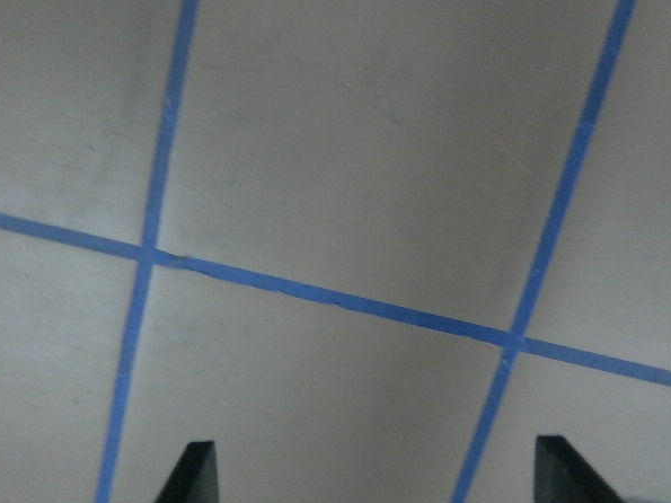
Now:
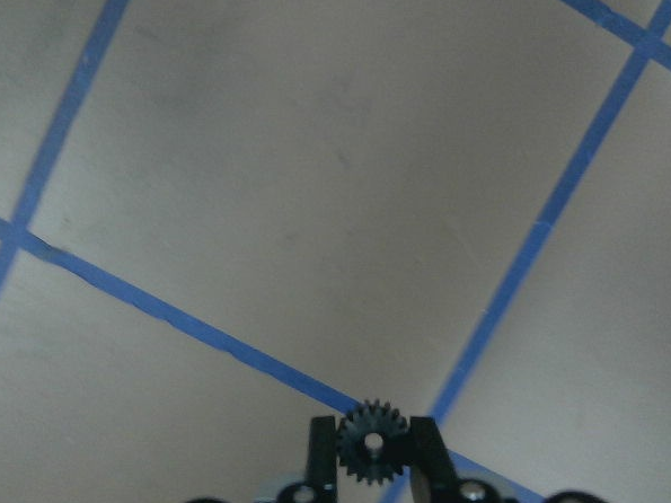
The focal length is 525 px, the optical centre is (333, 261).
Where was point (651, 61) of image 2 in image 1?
out of view
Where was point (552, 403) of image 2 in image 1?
[622, 280]
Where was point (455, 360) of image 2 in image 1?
[527, 264]
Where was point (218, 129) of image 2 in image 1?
[282, 126]
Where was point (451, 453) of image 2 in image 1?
[541, 343]
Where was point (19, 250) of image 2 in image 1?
[153, 266]
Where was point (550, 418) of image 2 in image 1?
[625, 294]
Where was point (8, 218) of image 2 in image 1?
[139, 243]
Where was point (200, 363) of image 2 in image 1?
[316, 320]
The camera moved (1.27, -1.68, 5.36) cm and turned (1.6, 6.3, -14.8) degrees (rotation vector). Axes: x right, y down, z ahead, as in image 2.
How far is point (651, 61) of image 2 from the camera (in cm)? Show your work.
Same point in image 1: out of view, so can't triangulate
Depth by eye: about 26.5 cm
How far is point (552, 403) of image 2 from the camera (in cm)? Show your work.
Same point in image 1: (622, 280)
Lens distortion: small
Corrected for the turn = (622, 280) rotated by (-1.6, -6.3, 14.8) degrees = (537, 356)
Disparity in y = 356 - 403 = -47 px
Pixels from centre = 356 - 261 = 95 px
Depth = (focal length * move down - pixels from centre * move ahead) / disparity = (525 * (-1.68) - 95 * 5.36) / (-47) = (-882 - 509.2) / (-47) = -1391.2 / (-47) = 29.6 cm
